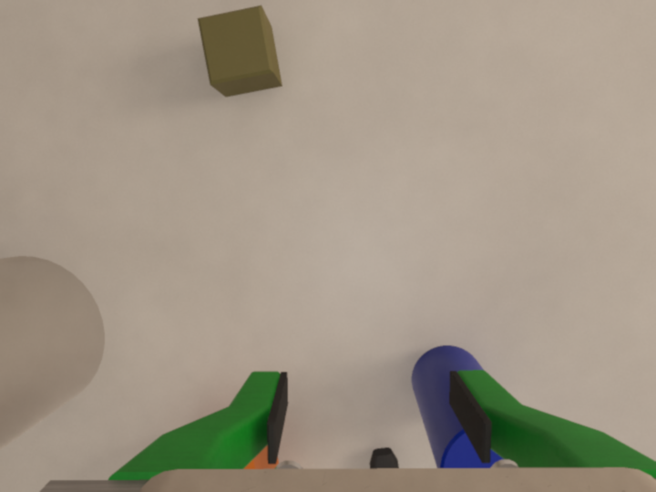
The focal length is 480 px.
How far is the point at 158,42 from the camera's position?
233mm

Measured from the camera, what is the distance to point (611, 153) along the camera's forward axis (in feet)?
0.74

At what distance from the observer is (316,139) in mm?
233

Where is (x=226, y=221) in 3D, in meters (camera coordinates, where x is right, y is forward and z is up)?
(-0.051, 0.239, 0.012)

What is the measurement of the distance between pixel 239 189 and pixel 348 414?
126 millimetres

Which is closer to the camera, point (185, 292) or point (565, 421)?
point (565, 421)

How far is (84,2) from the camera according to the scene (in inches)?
9.16

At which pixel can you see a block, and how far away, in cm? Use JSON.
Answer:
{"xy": [240, 51], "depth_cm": 20.3}

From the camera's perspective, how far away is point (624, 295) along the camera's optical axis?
0.23 meters

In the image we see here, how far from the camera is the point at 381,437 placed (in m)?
0.25

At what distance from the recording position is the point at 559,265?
233mm

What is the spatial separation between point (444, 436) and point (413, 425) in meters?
0.08

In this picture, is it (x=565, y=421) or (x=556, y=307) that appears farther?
(x=556, y=307)

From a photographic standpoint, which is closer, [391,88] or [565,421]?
[565,421]

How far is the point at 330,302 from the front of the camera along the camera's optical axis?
24.1 centimetres

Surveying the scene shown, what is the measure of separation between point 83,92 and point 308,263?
13.9 centimetres

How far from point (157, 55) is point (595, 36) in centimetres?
20.6

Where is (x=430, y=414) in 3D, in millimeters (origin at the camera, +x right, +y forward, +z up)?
(40, 188, -66)
